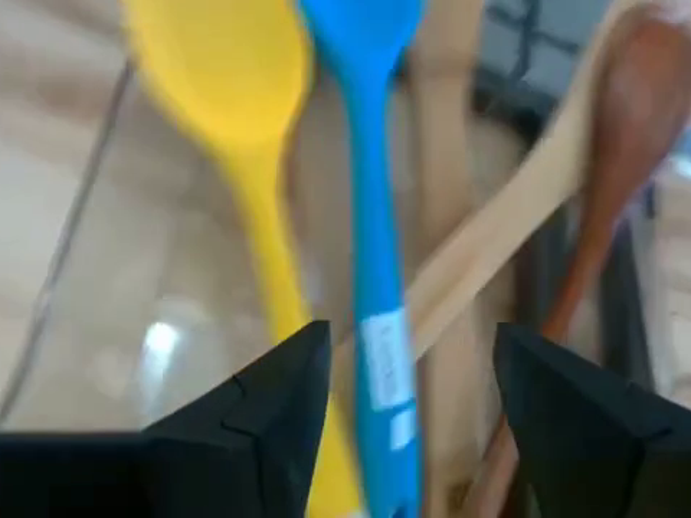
**Question:** If you walked around to the far side and faced the camera, would the yellow spoon at column 233, row 87 be on your right or left relative to the blue spoon at column 367, row 173?
**Answer:** right

**Question:** Pushing the yellow spoon at column 233, row 87 rightward: does that bring it nearer the image centre?
**Answer:** yes

